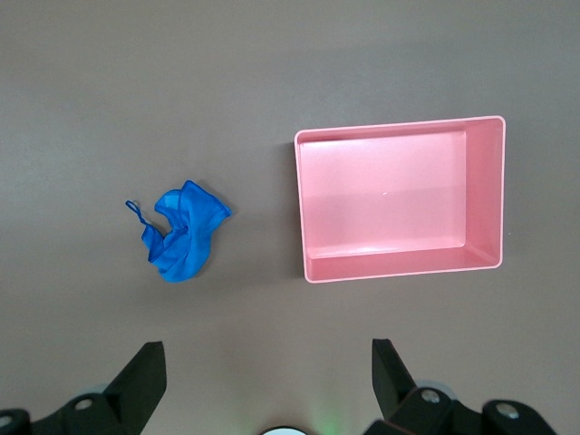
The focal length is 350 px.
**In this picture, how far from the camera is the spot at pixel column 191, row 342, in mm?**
690 millimetres

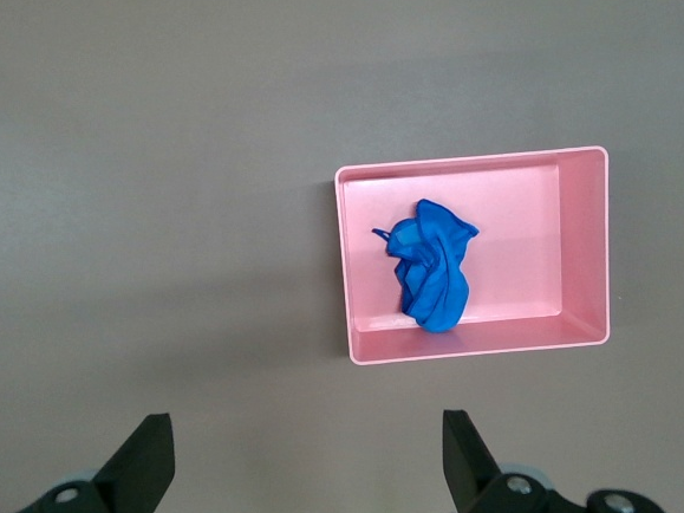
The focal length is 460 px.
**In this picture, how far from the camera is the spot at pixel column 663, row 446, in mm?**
684 millimetres

